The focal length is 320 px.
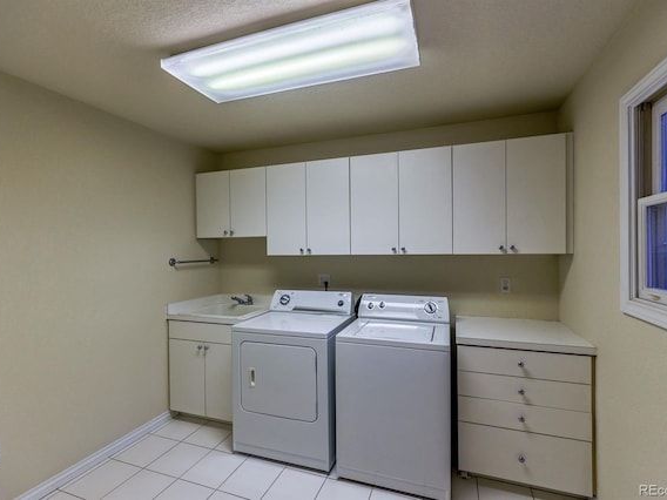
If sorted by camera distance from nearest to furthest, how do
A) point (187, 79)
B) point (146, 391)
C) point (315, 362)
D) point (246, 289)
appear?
1. point (187, 79)
2. point (315, 362)
3. point (146, 391)
4. point (246, 289)

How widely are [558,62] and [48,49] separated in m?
2.58

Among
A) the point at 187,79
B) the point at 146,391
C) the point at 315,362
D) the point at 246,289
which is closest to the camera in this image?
the point at 187,79

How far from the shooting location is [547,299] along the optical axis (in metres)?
2.34

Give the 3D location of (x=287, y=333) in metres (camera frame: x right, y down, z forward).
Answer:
(-0.31, 0.56, 2.15)

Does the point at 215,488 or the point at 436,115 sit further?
the point at 436,115

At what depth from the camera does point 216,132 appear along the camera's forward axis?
271 centimetres

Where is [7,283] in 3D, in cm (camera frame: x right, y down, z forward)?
(-179, 18, 180)

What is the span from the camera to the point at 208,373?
8.66ft

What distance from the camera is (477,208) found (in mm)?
2188

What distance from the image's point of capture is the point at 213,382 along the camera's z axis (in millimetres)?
2619

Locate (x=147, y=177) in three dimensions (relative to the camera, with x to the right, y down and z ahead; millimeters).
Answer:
(-1504, -585, 2629)

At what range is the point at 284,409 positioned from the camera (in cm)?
215

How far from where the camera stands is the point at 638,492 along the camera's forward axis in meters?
1.31

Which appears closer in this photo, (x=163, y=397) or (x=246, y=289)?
(x=163, y=397)

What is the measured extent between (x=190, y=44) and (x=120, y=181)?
1.35m

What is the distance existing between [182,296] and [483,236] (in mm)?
2558

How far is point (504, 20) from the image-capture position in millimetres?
1377

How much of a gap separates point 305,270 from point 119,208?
1.54 metres

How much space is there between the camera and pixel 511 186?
2.11m

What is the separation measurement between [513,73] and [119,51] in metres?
2.08

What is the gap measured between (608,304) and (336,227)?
173cm
